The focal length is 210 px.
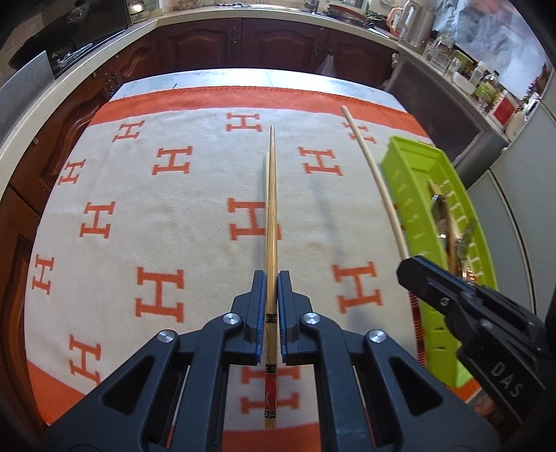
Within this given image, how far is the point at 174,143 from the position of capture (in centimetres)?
23.6

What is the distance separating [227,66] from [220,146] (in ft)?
2.54

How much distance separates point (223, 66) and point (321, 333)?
0.99 metres

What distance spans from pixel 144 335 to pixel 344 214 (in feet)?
0.73

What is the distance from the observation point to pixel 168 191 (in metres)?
0.20

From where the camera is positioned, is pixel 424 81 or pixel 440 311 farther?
pixel 424 81

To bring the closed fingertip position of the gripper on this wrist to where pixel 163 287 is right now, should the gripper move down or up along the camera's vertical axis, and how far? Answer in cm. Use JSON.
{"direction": "down", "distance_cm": 2.3}

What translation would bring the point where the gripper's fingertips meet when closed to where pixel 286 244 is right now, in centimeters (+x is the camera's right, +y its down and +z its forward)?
(1.3, -1.1, 5.9)

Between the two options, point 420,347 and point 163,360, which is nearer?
point 163,360

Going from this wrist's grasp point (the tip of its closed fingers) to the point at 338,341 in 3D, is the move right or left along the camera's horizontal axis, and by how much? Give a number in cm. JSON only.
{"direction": "right", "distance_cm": 2.4}

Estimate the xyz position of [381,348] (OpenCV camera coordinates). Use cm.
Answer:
(3.7, 4.4, 5.5)

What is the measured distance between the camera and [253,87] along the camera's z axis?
32.3 cm

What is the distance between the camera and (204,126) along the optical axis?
0.26 metres

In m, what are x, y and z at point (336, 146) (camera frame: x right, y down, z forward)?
(0.085, -0.097, 0.267)

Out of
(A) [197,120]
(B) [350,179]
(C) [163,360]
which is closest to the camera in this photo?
(C) [163,360]

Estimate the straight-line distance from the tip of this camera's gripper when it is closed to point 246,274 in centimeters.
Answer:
4.8

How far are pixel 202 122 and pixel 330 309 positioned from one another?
0.891 feet

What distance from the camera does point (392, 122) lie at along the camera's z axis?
1.098ft

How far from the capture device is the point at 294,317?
0.08m

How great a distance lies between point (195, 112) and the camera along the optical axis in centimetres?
27.2

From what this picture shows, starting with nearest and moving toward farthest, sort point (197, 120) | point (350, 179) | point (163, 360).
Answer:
point (163, 360), point (350, 179), point (197, 120)

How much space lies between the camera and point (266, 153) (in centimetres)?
24.3

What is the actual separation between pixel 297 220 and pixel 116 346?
0.682 feet

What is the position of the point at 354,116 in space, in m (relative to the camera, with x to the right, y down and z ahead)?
(0.140, -0.173, 0.317)

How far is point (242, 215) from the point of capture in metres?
0.20

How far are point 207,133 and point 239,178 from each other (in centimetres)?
8.7

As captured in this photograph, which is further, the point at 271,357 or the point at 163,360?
the point at 271,357
